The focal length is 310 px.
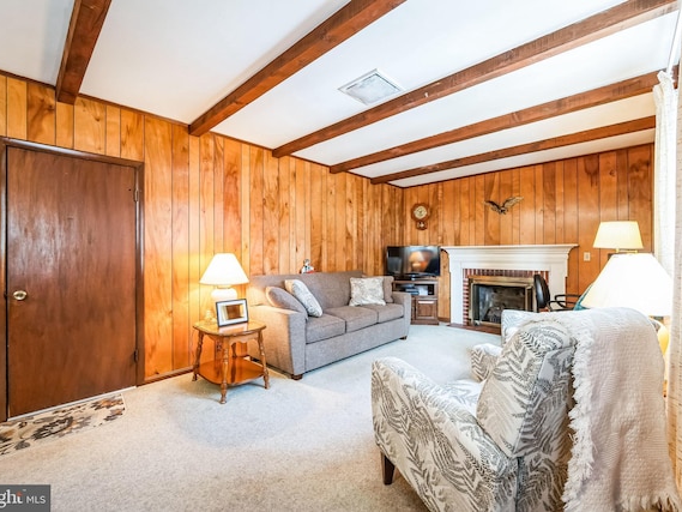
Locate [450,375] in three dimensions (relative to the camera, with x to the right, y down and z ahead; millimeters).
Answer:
(1056, 1154, 2941)

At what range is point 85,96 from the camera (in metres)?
2.63

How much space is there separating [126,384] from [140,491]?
1.54 metres

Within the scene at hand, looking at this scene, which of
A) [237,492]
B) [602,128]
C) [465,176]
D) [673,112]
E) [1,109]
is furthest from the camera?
[465,176]

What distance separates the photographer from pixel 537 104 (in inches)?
105

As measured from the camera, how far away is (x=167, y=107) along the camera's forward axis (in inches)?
112

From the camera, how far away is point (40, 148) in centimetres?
246

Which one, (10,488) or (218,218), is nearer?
(10,488)

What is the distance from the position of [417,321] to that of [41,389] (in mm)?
4460

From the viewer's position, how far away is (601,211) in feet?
12.8

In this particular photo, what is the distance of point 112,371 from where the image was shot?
109 inches

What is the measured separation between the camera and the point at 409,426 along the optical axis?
1.29 meters

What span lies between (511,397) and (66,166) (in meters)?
3.38

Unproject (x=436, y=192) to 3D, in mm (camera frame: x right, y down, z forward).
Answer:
(1725, -1135, 5470)

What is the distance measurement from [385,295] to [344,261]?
3.09 ft

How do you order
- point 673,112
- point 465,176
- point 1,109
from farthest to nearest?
point 465,176
point 1,109
point 673,112

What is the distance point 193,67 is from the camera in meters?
2.22

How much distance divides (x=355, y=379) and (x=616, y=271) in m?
2.18

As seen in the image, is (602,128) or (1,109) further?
(602,128)

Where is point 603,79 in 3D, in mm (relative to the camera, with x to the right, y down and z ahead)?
(1992, -1334, 2273)

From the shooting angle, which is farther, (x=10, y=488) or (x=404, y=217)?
(x=404, y=217)

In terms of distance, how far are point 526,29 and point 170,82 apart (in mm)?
2470

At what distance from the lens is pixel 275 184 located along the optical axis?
13.0 feet
